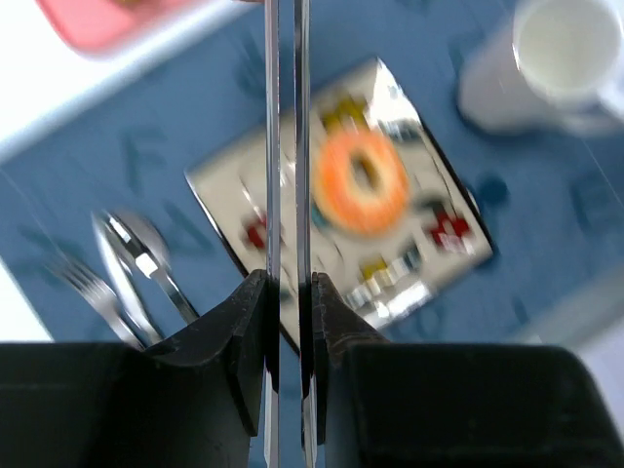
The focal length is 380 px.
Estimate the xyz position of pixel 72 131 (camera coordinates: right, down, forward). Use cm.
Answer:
(-21.2, -9.7, 34.6)

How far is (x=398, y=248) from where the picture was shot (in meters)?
0.361

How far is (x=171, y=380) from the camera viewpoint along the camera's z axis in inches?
1.59

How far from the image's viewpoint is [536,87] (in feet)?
0.862

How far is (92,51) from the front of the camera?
0.348m

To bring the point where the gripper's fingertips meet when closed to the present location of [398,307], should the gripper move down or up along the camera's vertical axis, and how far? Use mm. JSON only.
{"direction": "down", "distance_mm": 49}

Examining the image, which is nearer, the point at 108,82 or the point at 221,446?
the point at 221,446

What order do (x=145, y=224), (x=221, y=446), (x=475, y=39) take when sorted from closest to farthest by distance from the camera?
1. (x=221, y=446)
2. (x=145, y=224)
3. (x=475, y=39)

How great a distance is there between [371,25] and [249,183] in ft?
0.634

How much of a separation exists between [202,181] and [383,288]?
19.2 cm

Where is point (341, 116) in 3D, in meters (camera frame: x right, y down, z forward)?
(0.034, -0.112, 0.353)

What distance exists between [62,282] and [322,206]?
0.247 m

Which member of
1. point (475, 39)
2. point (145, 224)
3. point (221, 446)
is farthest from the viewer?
point (475, 39)

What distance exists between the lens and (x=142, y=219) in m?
0.341

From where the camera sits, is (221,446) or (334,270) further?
(334,270)

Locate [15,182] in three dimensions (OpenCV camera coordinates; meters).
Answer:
(-0.262, -0.050, 0.343)

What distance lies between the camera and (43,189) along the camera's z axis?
1.133ft

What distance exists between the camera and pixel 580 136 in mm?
381

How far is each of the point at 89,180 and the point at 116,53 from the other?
0.396ft

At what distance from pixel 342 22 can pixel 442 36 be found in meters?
0.098

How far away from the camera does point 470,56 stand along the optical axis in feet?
1.218

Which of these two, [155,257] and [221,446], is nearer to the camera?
[221,446]

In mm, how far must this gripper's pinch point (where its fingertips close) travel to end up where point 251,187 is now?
213

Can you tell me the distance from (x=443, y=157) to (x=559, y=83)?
10.6cm

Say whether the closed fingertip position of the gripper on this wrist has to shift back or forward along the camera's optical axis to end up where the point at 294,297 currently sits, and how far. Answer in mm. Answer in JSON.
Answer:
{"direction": "forward", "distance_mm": 201}

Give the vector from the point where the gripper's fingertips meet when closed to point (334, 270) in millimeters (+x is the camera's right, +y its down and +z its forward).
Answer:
(34, 14, 208)

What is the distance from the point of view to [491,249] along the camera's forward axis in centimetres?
37.3
